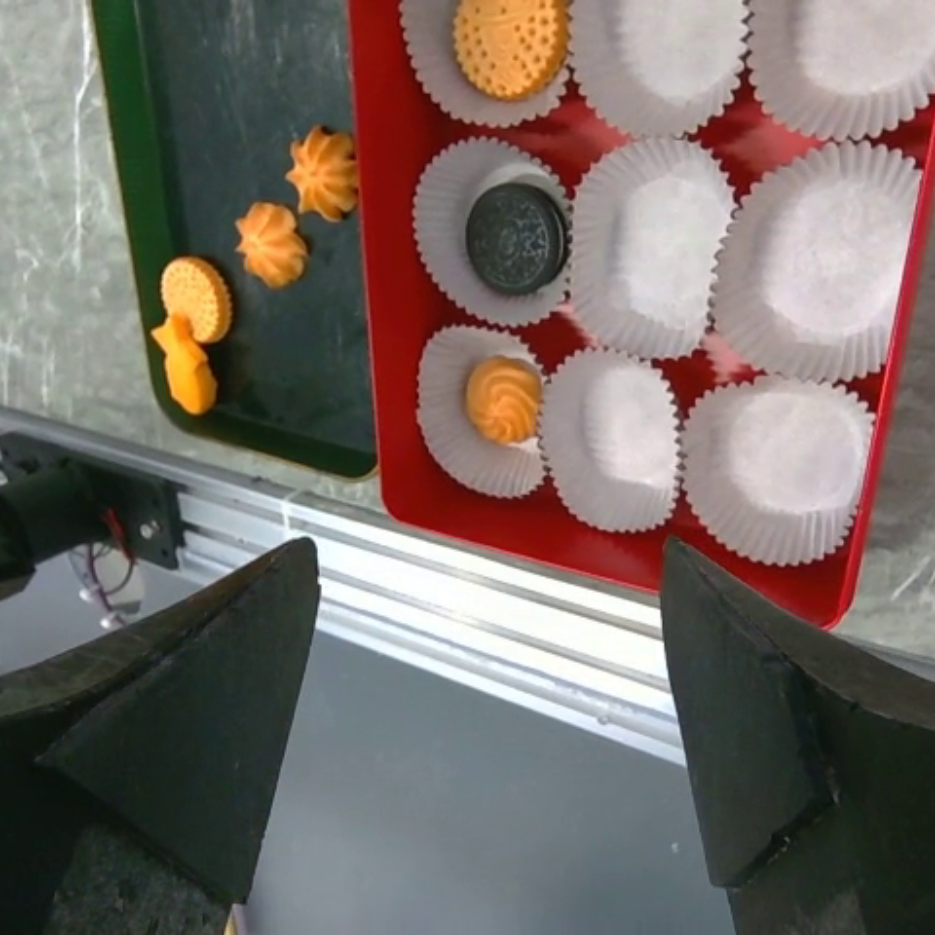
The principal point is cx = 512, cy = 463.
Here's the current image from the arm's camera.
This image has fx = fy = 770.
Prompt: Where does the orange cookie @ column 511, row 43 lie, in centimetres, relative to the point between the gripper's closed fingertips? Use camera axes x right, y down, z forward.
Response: (0.5, -18.2, 14.7)

